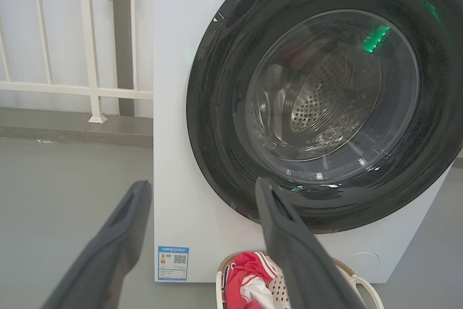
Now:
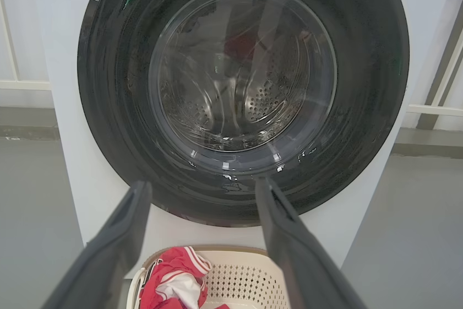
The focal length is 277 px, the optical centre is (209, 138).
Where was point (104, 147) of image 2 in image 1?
[200, 156]
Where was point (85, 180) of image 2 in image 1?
[168, 187]
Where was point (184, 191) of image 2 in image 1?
hidden
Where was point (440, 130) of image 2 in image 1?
hidden
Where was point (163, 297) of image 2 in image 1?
[246, 300]
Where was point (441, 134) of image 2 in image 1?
hidden
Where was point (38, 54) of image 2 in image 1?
[75, 58]
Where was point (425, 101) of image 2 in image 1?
hidden
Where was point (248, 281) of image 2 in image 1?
hidden
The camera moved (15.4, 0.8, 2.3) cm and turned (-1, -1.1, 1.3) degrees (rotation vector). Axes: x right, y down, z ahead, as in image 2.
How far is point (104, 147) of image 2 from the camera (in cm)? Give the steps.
Same point in image 1: (200, 156)
Lens distortion: small
Without the rotation = (200, 156) rotated by (1, 1.1, -1.3) degrees = (206, 151)
Shift in x = 206 - 104 = 102 px
Pixels from centre = 206 - 209 = -3 px
Depth = (focal length * move right - pixels from centre * move ahead) / shift = (277 * 15.4 - (-3) * 2.3) / 102 = (4265.8 - (-6.9)) / 102 = 4272.7 / 102 = 41.9 cm
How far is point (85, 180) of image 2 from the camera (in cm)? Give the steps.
Same point in image 1: (168, 187)
Lens distortion: small
Without the rotation = (168, 187) rotated by (1, 1.1, -1.3) degrees = (175, 183)
Shift in x = 175 - 85 = 90 px
Pixels from centre = 175 - 209 = -34 px
Depth = (focal length * move right - pixels from centre * move ahead) / shift = (277 * 15.4 - (-34) * 2.3) / 90 = (4265.8 - (-78.2)) / 90 = 4344 / 90 = 48.3 cm
